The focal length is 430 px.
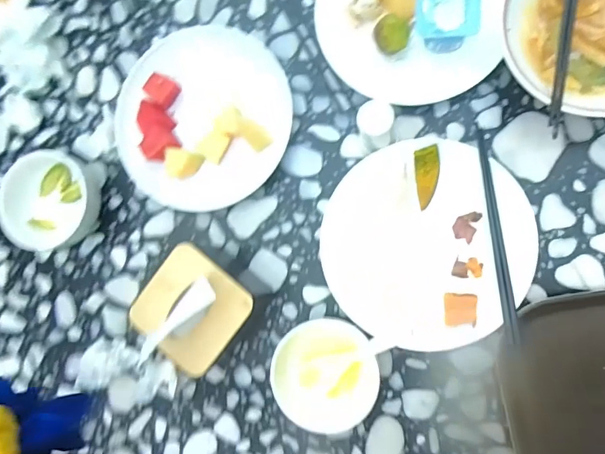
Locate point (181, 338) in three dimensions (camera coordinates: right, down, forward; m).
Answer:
(-0.125, 0.116, 0.459)

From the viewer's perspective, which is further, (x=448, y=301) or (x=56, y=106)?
(x=56, y=106)

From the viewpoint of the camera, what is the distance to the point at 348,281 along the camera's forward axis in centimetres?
47.9

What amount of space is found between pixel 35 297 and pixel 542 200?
2.123ft

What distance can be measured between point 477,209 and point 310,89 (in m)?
0.242

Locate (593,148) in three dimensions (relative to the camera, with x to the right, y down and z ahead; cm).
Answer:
(31.8, -8.5, 45.5)

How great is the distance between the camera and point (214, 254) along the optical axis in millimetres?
540

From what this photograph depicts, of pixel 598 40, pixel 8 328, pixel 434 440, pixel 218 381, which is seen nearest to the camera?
pixel 598 40

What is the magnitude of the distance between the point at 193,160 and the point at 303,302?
0.218 metres

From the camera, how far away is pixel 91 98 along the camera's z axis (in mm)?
588

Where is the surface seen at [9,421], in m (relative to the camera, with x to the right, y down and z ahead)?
(-0.243, 0.162, 0.375)

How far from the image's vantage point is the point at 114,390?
55.8cm

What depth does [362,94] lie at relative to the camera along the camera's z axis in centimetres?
50.3

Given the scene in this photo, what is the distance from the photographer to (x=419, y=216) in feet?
1.583

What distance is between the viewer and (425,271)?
478 mm

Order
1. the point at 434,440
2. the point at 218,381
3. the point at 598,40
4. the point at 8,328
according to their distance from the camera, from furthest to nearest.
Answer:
the point at 8,328 > the point at 218,381 > the point at 434,440 > the point at 598,40

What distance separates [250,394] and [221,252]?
0.176 metres

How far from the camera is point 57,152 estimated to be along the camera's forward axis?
22.48 inches

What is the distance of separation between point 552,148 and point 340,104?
24.4cm

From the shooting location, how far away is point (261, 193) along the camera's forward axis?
0.532 m

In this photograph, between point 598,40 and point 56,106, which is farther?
point 56,106

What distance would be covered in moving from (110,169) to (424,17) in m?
0.428

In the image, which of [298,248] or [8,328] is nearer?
[298,248]
